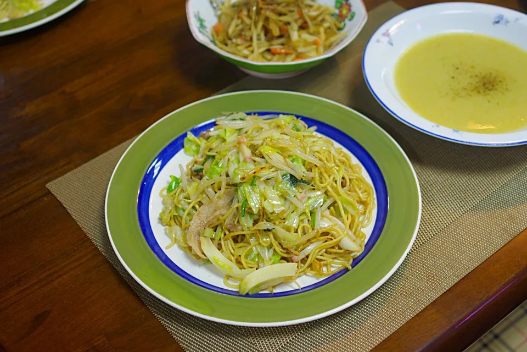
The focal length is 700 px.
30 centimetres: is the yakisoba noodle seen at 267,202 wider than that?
no
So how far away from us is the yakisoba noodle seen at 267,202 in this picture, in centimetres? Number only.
57.5
